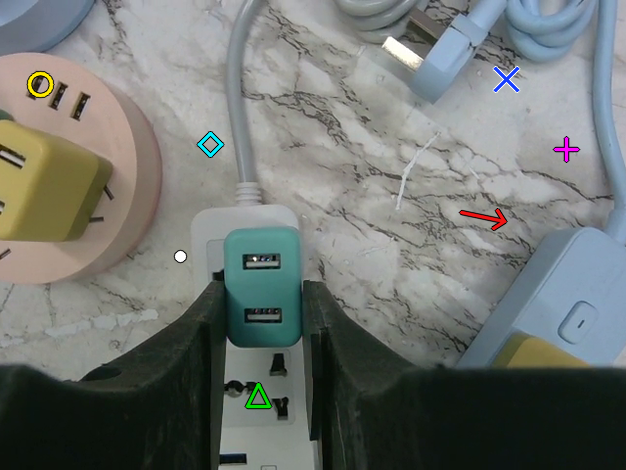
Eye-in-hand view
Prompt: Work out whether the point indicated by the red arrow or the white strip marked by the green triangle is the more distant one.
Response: The point indicated by the red arrow

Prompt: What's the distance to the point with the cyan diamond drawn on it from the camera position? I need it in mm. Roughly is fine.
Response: 215 millimeters

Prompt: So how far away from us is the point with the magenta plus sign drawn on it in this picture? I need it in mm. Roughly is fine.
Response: 212 millimeters

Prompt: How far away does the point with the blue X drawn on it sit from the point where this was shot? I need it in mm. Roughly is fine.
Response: 213 millimeters

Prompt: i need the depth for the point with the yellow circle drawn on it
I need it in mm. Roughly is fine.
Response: 190 millimeters

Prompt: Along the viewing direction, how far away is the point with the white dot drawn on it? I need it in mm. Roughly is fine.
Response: 216 millimeters

